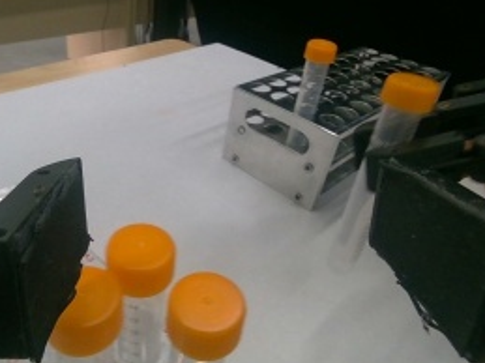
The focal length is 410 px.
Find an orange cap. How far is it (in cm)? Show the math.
Position in the image: (205, 319)
Edges: (196, 357), (213, 273)
Size in the image = √((213 - 196)² + (357 - 273)²) = 86 px
Actual size ≈ 2.2 cm
Distance = focal length × actual size / size in the image = 410 × 2.2 / 86 = 10.5 cm
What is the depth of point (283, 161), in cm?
33.9
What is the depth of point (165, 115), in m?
0.455
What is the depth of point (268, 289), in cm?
26.6
